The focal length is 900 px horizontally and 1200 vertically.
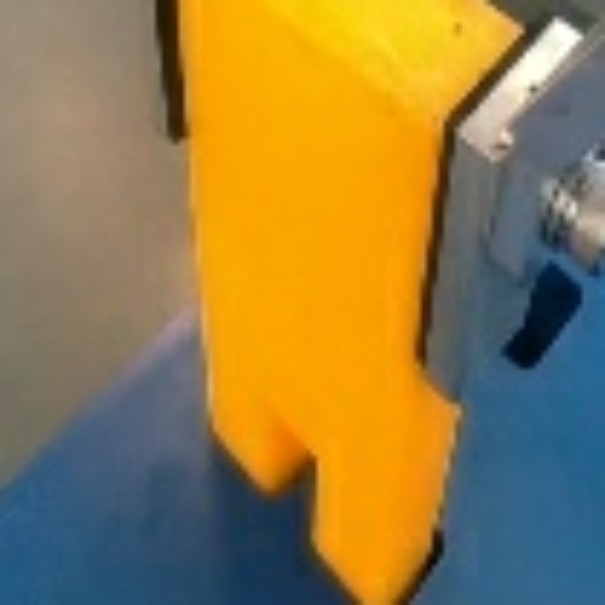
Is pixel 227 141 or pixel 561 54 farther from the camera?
pixel 227 141

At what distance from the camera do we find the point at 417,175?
0.118 m

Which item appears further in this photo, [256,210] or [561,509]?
[561,509]

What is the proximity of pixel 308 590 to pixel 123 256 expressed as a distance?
0.133 meters

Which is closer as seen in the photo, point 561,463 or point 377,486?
point 377,486

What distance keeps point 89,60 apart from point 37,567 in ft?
0.619

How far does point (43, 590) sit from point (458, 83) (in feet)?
0.409

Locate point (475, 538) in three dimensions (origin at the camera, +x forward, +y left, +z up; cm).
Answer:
(20.2, -3.9, -4.0)

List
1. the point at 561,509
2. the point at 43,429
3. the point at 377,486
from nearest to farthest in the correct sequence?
the point at 377,486
the point at 561,509
the point at 43,429

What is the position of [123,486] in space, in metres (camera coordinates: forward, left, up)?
(0.202, 0.041, -0.032)

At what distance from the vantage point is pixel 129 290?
0.289 m

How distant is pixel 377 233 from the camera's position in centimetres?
12.9

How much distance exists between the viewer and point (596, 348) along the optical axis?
0.230 m

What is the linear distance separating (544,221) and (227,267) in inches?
2.71

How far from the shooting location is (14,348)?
0.275 m

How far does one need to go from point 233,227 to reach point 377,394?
0.109 feet

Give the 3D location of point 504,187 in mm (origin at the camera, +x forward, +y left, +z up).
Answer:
(108, -24, 10)

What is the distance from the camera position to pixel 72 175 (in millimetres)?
312

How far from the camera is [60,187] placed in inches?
12.17

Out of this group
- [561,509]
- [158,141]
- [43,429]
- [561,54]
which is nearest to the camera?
[561,54]

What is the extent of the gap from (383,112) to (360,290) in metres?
0.027

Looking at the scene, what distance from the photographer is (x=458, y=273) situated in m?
0.118

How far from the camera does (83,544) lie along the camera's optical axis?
19.4 cm
